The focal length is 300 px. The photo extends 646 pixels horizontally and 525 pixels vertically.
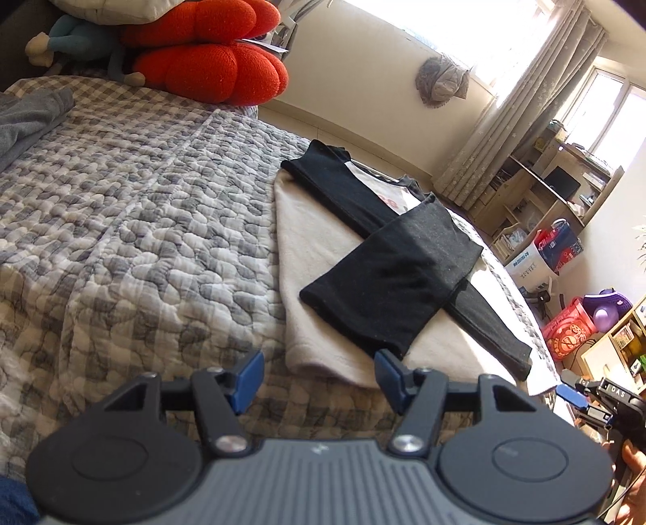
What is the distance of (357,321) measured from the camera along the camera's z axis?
0.706 feet

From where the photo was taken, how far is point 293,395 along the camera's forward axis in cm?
18.3

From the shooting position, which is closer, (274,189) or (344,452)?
(344,452)

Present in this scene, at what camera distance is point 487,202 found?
2.17 metres

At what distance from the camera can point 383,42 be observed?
1.67 metres

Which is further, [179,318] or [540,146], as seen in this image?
[540,146]

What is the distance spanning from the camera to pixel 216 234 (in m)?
0.24

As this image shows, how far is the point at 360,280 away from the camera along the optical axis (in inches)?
10.24

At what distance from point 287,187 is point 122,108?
327mm

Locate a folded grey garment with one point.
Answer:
[28,117]

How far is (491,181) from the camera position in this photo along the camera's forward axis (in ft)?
7.09

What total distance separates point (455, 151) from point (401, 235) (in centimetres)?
237.0

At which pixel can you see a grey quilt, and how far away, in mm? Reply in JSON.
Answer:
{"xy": [141, 222], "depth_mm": 202}

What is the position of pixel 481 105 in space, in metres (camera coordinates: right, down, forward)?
(1.345, -1.478, 1.901)

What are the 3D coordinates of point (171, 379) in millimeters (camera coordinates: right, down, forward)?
(-88, 57, 159)

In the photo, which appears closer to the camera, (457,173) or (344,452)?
(344,452)

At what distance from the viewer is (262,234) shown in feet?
0.87

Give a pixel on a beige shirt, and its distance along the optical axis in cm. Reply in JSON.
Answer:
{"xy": [323, 250], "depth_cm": 27.6}

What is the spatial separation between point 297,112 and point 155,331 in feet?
7.53

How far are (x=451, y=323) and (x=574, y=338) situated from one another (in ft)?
5.32
